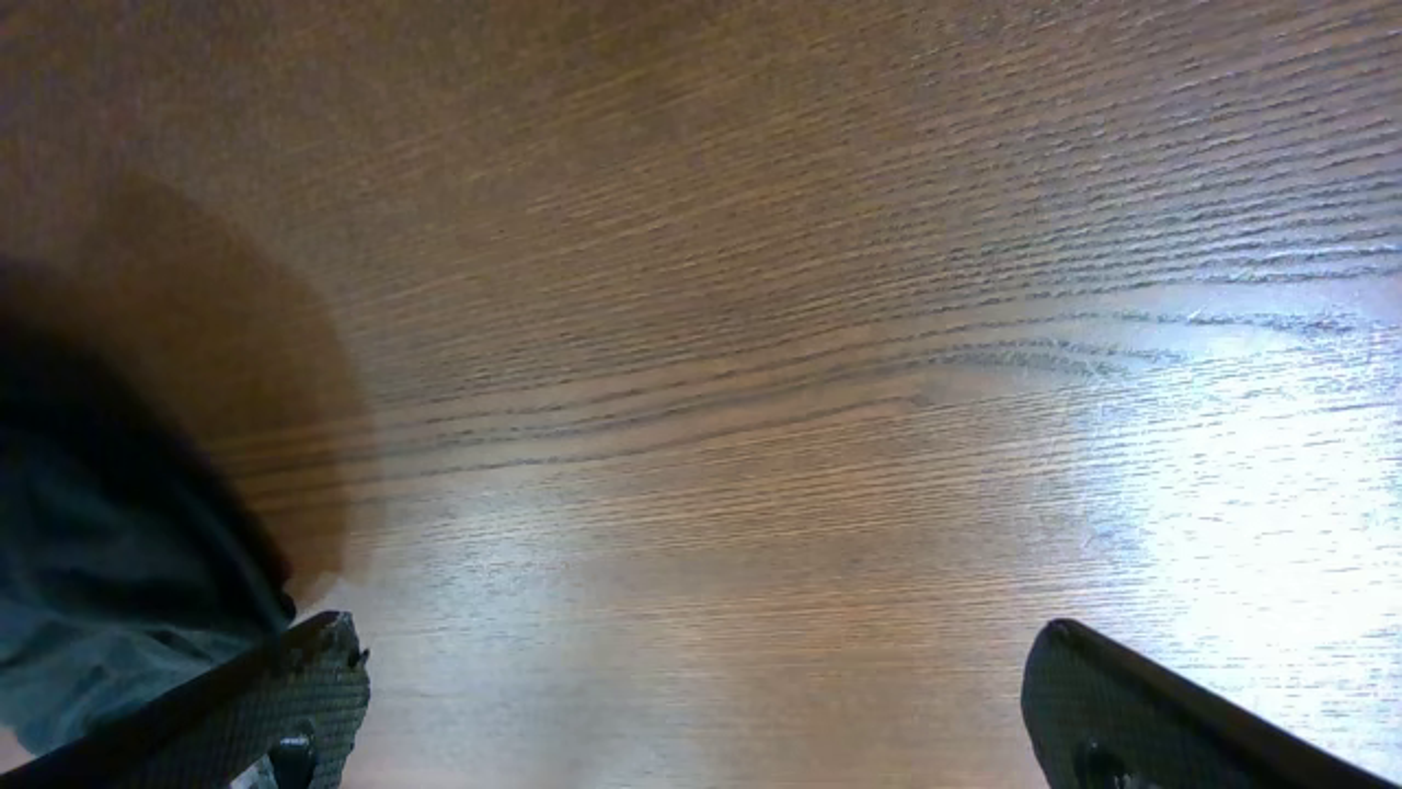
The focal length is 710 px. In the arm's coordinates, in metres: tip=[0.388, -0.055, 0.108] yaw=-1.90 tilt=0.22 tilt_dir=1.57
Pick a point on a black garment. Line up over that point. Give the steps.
Black garment: at (143, 573)
Going straight down, the gripper lands at: (785, 318)
Error right in the image ≈ -0.240 m
Error up in the image ≈ -0.117 m
Image right, in the arm's axes = (cos(yaw), sin(yaw)) = (cos(-1.90), sin(-1.90)) = (-0.323, -0.946)
Image up, in the arm's axes = (-sin(yaw), cos(yaw)) = (0.946, -0.323)
Move = error right × image right + error up × image up = -0.240 × (-0.323, -0.946) + (-0.117) × (0.946, -0.323) = (-0.033, 0.265) m
Goal = tip + move = (0.388, -0.055) + (-0.033, 0.265) = (0.355, 0.210) m
Distance to move = √((-0.033)² + 0.265²) = 0.267 m
Lined up to begin with (within 0.02 m)? 0.267 ≥ 0.02, so no
